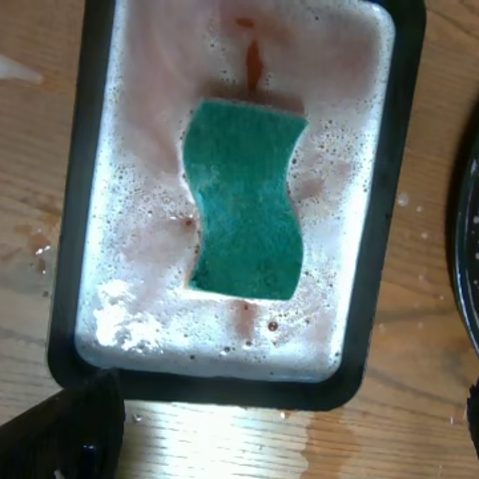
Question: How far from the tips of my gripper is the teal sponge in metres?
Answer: approximately 0.174 meters

